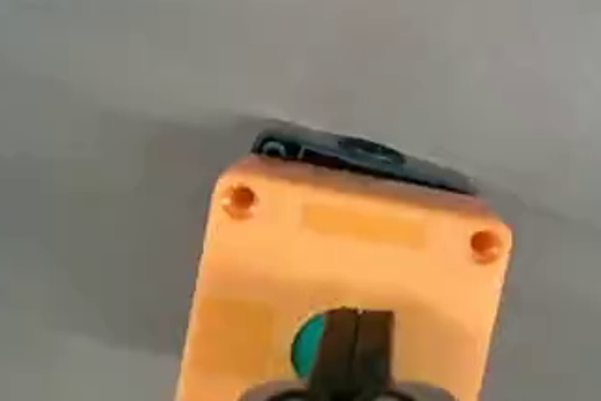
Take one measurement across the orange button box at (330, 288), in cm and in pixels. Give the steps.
Actual size ≈ 7.1 cm
Endpoints: (199, 265), (497, 319)
Size in the image = √((497 - 199)² + (319 - 265)²) = 303 px
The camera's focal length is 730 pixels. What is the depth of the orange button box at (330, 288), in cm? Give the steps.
Distance = focal length × actual size / size in the image = 730 × 7.1 / 303 = 17.1 cm
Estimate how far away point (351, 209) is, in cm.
16.9
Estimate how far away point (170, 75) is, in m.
0.236
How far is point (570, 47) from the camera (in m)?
0.243
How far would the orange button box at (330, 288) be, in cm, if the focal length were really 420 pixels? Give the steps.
Distance = focal length × actual size / size in the image = 420 × 7.1 / 303 = 9.8 cm
